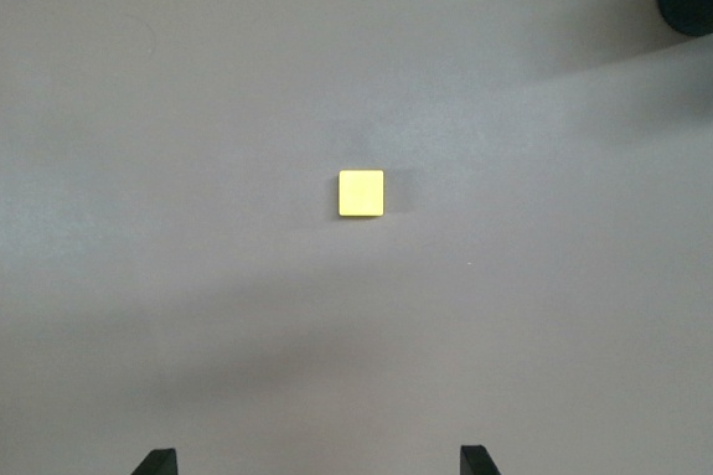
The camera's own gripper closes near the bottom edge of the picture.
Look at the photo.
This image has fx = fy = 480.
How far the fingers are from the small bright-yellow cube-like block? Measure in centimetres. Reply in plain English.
The small bright-yellow cube-like block sits 41.4 centimeters from the gripper's fingertips.
